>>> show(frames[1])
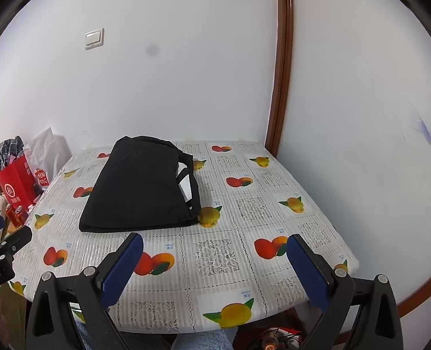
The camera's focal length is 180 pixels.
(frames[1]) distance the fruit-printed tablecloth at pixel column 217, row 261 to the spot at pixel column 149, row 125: 62.6 cm.
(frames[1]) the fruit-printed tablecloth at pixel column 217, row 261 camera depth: 30.4 cm.
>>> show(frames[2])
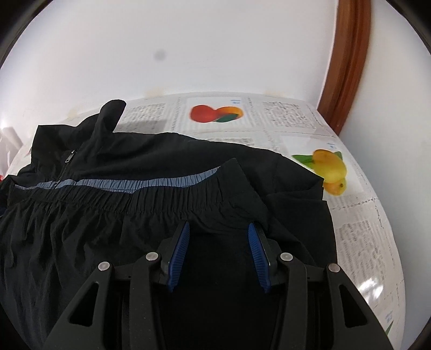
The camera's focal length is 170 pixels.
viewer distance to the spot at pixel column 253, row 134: 20.5 cm.
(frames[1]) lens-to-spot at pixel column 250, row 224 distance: 39.2 cm.
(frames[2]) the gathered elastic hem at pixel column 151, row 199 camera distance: 13.4 cm.
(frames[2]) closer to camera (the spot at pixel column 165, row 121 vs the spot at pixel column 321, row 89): The spot at pixel column 165, row 121.
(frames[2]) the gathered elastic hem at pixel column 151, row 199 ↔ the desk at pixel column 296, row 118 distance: 25.1 cm.
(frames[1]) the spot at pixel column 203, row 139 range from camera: 80.1 cm.
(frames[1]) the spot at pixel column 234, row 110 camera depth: 74.9 cm.
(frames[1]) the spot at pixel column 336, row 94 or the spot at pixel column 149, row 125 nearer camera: The spot at pixel column 336, row 94.
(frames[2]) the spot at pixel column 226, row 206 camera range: 12.9 cm.
